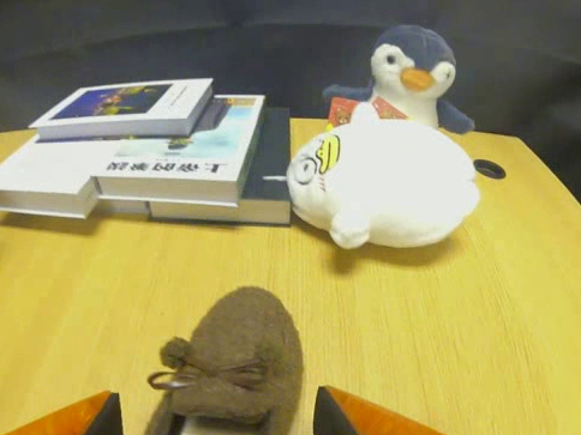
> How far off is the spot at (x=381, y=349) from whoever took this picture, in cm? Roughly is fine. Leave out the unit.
29
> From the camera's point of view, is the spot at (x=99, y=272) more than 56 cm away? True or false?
false
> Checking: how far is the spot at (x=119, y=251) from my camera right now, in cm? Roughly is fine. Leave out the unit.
37
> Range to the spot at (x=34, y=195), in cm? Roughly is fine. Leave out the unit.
36
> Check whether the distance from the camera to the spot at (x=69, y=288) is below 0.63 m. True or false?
true
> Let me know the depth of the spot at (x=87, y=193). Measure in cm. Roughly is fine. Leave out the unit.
37
